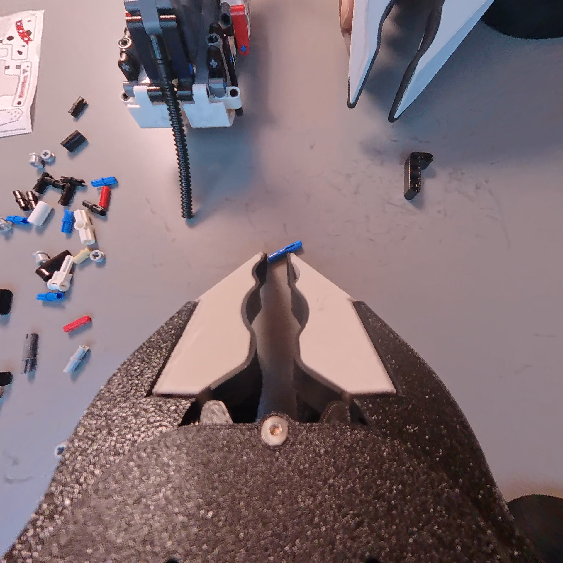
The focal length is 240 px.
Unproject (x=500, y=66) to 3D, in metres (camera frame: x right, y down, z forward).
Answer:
(0.167, -0.163, 0.180)

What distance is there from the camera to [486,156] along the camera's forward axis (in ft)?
0.54

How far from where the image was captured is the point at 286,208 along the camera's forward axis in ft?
0.54

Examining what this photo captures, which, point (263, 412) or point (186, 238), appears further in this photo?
point (186, 238)

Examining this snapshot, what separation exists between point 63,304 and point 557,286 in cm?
30.9

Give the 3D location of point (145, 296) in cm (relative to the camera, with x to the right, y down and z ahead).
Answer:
(-8.9, 1.0, 15.3)

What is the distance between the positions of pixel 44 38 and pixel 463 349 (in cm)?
40.9

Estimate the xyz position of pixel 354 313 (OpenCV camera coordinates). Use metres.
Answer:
(0.028, 0.012, 0.091)

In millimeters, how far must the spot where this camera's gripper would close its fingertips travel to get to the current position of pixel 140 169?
127

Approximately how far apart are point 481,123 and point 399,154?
6.5 centimetres

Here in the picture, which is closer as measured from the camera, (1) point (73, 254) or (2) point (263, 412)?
(2) point (263, 412)

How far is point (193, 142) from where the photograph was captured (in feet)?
0.58

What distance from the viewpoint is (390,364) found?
72mm

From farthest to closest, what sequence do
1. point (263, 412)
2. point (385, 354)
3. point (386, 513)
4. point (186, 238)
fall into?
point (186, 238), point (263, 412), point (385, 354), point (386, 513)

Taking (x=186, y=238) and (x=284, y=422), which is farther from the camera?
(x=186, y=238)

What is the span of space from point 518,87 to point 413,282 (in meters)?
0.17

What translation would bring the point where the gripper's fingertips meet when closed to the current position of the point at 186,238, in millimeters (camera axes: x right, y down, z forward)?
(-65, -15, 9)

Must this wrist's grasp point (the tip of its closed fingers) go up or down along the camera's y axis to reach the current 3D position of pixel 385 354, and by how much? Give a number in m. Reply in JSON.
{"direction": "down", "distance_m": 0.038}

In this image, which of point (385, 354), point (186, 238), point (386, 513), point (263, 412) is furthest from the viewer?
point (186, 238)

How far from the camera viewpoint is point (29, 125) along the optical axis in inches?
7.30

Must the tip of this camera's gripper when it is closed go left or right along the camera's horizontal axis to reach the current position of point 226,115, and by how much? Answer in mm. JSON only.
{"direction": "left", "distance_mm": 32}

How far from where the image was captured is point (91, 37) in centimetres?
20.5

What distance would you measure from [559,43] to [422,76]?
0.497 feet

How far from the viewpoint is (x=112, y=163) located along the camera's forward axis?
177 millimetres

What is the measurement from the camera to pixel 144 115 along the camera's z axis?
13.8cm

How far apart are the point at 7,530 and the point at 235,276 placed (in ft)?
0.61

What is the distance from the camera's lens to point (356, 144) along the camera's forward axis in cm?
17.2
